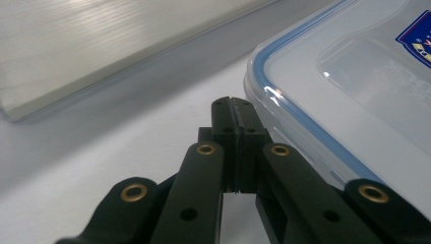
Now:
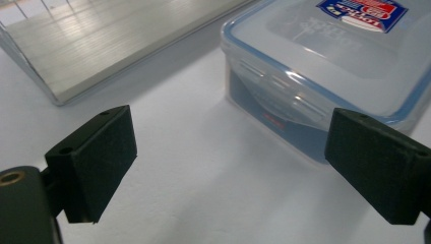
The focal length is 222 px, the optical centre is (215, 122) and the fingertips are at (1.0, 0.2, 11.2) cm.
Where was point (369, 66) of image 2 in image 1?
out of view
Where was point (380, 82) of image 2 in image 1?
out of view
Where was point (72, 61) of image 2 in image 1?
[40, 55]
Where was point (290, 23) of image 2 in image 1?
[357, 67]
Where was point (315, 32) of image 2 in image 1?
[400, 91]
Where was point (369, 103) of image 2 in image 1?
out of view
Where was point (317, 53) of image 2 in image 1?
[399, 133]
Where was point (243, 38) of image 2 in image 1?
[283, 83]
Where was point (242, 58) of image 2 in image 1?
[281, 124]
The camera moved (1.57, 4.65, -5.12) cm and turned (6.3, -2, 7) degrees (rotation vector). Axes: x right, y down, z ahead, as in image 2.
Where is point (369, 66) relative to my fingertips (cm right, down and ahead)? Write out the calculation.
Match in image 1: out of view, so can't triangulate
Estimated depth ≈ 13.0 cm
Right of the camera = (x − centre x) × depth ÷ focal length = (369 − 215) × 13.0 ÷ 222 = 9.0 cm
Down from the camera = (y − centre y) × depth ÷ focal length = (66 − 122) × 13.0 ÷ 222 = -3.3 cm
Offset = (right, down, depth) − fingertips = (9.0, -3.3, 13.0) − (1.0, 0.2, 11.2) = (8.0, -3.5, 1.8) cm
Between the fingers? no
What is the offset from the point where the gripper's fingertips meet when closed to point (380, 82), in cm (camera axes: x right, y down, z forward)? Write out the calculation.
Match in image 1: out of view, so can't triangulate
Estimated depth ≈ 12.3 cm
Right of the camera ≈ 9.3 cm
Down from the camera ≈ -2.2 cm
Offset = (right, down, depth) − fingertips = (9.3, -2.2, 12.3) − (1.0, 0.2, 11.2) = (8.3, -2.4, 1.1) cm
Between the fingers? no
